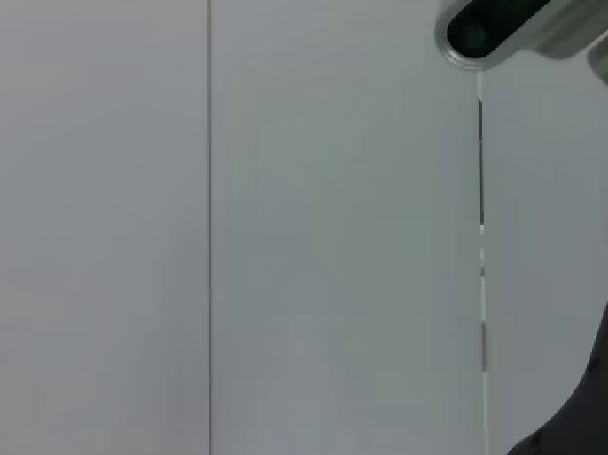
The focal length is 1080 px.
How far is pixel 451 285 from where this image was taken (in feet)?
3.08

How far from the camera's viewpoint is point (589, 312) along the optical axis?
0.95 meters

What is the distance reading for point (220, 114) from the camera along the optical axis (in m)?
0.68

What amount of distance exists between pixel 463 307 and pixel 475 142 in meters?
0.15

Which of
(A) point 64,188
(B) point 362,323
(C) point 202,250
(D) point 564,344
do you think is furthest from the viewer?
(D) point 564,344

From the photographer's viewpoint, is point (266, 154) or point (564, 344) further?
point (564, 344)

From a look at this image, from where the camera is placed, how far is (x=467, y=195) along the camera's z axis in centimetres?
97.0

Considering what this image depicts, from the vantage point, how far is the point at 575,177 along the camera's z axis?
3.136ft

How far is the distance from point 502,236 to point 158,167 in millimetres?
446

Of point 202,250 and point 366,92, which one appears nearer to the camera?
point 202,250

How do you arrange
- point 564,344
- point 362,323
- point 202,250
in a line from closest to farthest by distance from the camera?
point 202,250 < point 362,323 < point 564,344

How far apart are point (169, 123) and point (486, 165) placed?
43.4cm

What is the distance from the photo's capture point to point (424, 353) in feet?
2.94

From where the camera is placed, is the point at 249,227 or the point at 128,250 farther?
the point at 249,227

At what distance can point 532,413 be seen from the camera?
972 mm

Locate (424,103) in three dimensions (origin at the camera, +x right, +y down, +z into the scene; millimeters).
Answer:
(101, -105, 909)

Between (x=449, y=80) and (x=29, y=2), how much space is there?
478 millimetres

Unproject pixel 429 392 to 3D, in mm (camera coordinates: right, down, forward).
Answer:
(103, 135, 901)

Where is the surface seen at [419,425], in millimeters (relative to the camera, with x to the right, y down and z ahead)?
(92, 159, 885)

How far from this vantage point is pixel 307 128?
0.76 metres

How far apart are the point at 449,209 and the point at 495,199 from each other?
6.9 cm

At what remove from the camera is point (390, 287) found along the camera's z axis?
85.4 cm

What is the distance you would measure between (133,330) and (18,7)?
0.19 m
